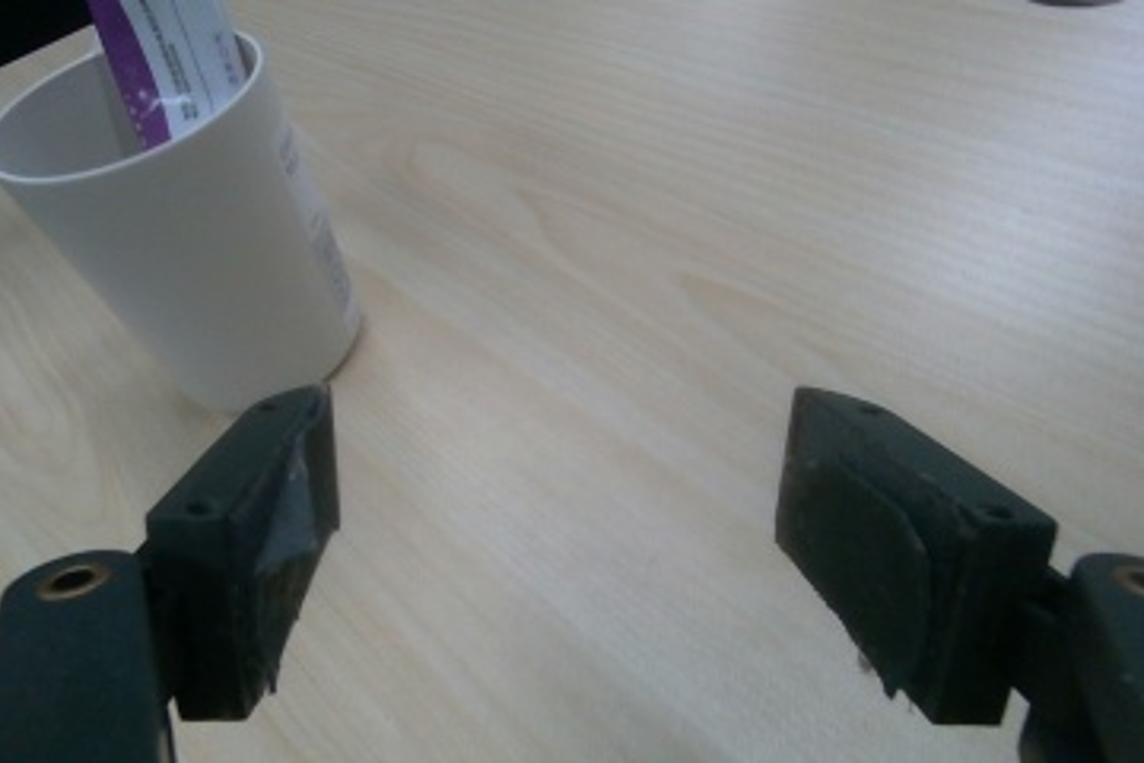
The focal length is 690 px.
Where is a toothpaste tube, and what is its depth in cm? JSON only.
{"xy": [170, 46], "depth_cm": 18.7}
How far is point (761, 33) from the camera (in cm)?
33.4
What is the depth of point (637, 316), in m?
0.230
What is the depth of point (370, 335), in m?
0.246
